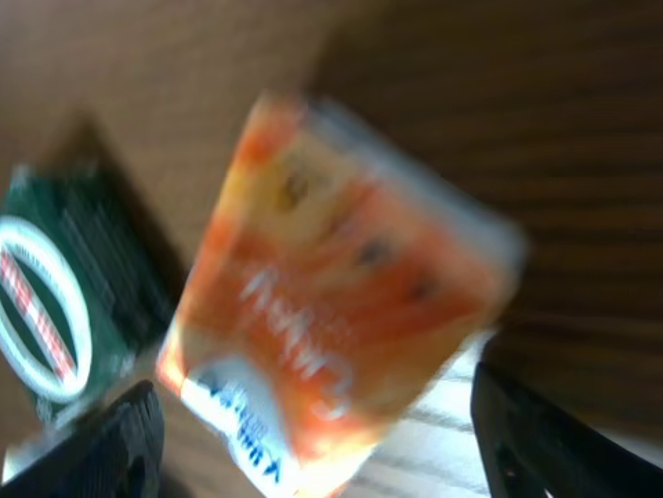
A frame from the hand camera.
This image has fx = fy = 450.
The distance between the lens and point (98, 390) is 12.9cm.
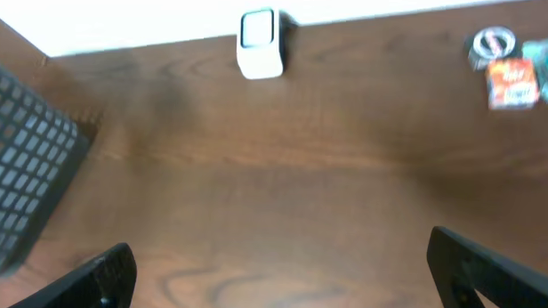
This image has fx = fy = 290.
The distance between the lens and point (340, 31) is 61.4cm.
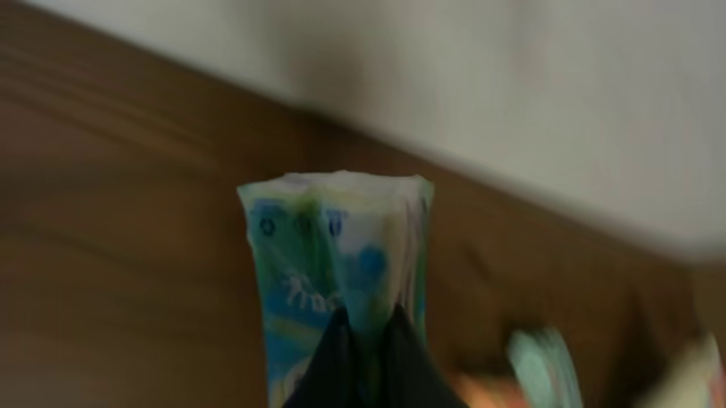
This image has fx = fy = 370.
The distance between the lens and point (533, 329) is 33.2cm.
